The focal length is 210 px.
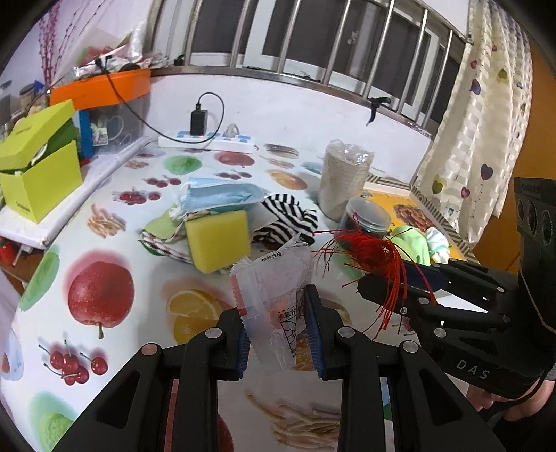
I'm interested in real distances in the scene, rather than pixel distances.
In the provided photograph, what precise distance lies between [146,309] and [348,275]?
238mm

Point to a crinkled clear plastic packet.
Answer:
[275, 278]

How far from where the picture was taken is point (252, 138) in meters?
0.530

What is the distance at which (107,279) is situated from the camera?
174 millimetres

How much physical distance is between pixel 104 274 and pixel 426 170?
3.219 feet

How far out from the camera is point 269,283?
0.095 metres

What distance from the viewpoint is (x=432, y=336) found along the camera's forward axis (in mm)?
73

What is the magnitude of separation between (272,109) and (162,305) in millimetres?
586

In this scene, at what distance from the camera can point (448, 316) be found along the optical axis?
0.080 metres

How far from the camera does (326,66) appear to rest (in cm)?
48.1

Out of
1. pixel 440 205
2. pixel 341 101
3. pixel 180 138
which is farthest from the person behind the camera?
pixel 440 205

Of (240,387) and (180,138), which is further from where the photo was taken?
(180,138)

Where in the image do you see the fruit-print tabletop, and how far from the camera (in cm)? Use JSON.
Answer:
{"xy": [105, 216], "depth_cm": 23.2}

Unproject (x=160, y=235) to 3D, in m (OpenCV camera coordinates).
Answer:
(-0.133, -0.001, 0.217)

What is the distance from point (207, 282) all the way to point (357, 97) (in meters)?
0.669

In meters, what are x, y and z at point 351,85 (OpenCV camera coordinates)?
(0.254, -0.515, 0.565)

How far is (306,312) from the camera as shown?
0.331 ft

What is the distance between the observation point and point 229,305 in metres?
0.199

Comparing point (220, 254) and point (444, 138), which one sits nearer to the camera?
point (220, 254)
